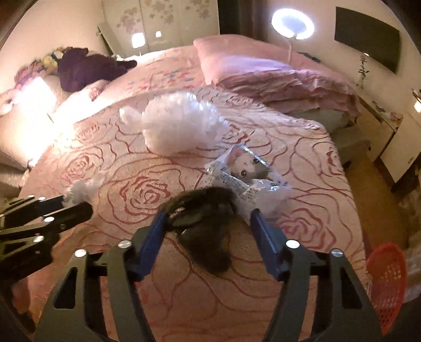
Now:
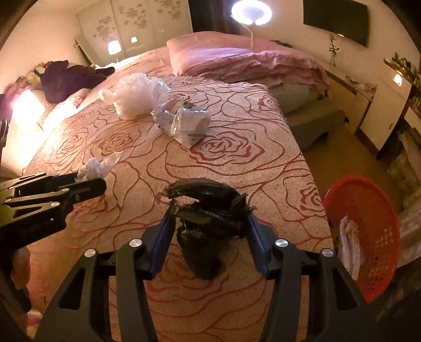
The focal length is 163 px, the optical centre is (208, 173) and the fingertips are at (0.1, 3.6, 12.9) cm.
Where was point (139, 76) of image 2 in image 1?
[186, 100]
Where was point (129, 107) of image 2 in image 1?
[165, 141]
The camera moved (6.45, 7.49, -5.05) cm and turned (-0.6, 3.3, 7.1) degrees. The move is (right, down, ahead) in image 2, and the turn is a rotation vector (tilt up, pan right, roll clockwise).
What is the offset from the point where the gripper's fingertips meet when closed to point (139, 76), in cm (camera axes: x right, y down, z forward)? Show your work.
Match in image 1: (186, 100)
Lens distortion: too large to triangulate
Depth ≈ 19.2 cm
Right of the camera ≈ -10.3 cm
Down from the camera ≈ -14.3 cm
From the fingertips = (right, down, depth) - fingertips = (-10.3, -14.3, 19.2) - (0.1, 3.6, 12.9) = (-10.4, -17.9, 6.3) cm
Between the fingers? no
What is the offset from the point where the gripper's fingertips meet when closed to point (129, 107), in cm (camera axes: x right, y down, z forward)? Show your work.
Match in image 1: (165, 141)
Lens distortion: too large to triangulate
Depth ≈ 21.9 cm
Right of the camera ≈ -12.5 cm
Down from the camera ≈ -10.4 cm
From the fingertips = (right, down, depth) - fingertips = (-12.5, -10.4, 21.9) - (0.1, 3.6, 12.9) = (-12.6, -14.0, 9.0) cm
Between the fingers? no
